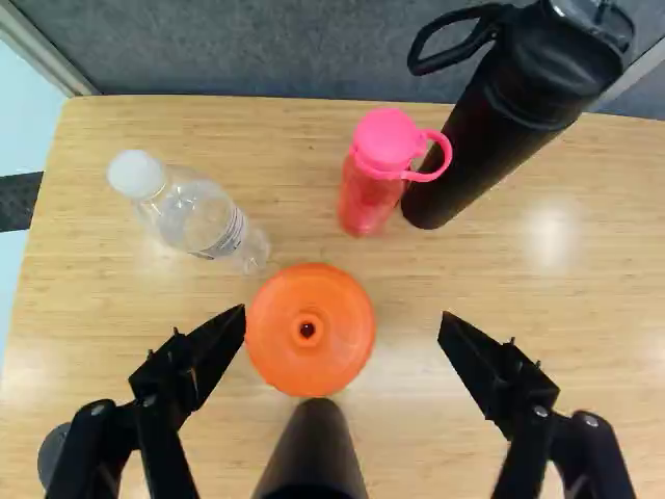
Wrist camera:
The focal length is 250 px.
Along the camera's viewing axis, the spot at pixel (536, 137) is 16.2 cm out.
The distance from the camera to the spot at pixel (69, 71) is 33.6 cm.
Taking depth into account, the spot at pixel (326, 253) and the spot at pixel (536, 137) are 24.7 cm apart.
